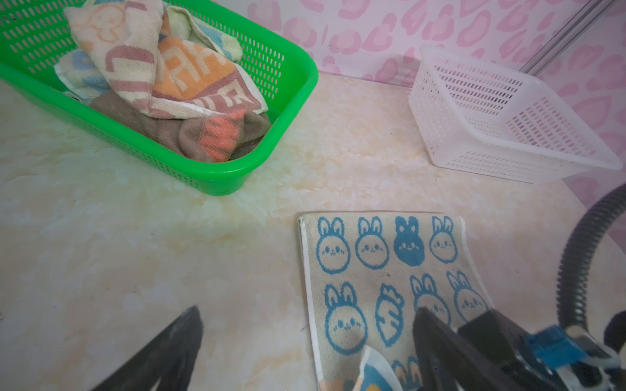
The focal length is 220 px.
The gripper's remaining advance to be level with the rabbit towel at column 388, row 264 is 16 centimeters.
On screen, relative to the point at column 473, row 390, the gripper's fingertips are higher.
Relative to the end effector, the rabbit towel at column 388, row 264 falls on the right.
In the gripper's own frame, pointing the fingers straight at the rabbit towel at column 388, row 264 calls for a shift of 11 centimeters right and 12 centimeters down.
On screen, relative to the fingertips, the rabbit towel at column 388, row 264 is higher.
